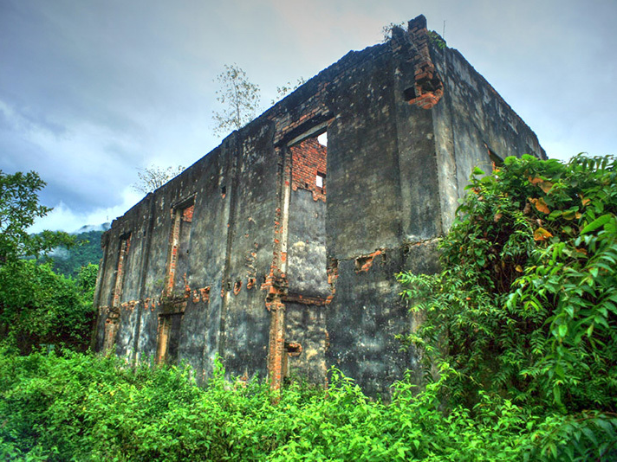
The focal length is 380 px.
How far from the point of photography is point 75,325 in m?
14.1

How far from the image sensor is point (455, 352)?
3988mm

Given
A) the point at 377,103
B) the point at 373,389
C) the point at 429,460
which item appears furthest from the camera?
the point at 377,103

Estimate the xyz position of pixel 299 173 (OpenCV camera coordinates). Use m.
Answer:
(-0.18, -1.19, 7.94)

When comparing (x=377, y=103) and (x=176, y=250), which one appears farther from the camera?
(x=176, y=250)

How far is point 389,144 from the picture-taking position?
530 centimetres

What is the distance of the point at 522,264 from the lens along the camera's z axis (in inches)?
148

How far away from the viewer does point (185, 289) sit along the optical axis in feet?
30.5

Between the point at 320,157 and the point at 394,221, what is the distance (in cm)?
404

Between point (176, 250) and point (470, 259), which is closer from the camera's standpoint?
point (470, 259)

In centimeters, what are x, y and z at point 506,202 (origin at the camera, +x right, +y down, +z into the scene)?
(199, -28, 381)

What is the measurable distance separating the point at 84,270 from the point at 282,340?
56.0 ft

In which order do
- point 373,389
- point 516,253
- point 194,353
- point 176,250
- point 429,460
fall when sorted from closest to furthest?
1. point 429,460
2. point 516,253
3. point 373,389
4. point 194,353
5. point 176,250

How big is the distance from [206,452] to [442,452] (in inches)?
83.2

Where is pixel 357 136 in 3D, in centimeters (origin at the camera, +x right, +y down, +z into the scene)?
(74, -144, 579)

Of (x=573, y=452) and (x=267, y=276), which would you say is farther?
(x=267, y=276)

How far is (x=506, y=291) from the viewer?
12.5ft

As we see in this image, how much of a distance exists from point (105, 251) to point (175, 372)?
10.9m

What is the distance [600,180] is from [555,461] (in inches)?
89.3

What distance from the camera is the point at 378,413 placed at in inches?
119

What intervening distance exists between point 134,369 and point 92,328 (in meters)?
5.14

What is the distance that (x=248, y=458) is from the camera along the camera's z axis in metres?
3.40

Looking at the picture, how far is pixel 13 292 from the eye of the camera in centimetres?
655
